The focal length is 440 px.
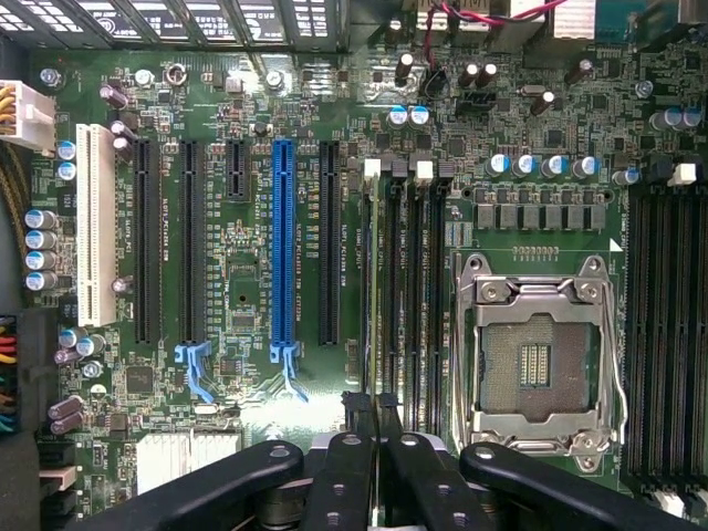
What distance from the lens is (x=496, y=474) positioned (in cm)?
9.1

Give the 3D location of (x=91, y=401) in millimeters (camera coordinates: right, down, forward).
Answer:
(-121, 60, 200)

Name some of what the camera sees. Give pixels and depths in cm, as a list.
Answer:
- square silver processor socket [538,349]: 20.1 cm
- green motherboard [249,287]: 20.0 cm

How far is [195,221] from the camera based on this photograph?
0.197 m

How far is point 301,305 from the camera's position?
0.201 metres

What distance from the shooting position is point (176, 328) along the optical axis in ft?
0.656

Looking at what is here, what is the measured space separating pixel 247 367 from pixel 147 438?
54mm

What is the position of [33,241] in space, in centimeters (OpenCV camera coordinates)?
(-14.0, -1.3, 18.9)

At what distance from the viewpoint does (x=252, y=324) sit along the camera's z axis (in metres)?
0.201

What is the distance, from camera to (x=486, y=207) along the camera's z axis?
0.198 metres

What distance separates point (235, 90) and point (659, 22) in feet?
0.625

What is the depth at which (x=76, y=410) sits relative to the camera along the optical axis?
0.197 metres

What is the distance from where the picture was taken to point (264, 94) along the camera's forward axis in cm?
19.8

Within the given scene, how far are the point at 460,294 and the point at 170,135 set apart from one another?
5.95 inches

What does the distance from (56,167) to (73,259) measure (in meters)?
0.042
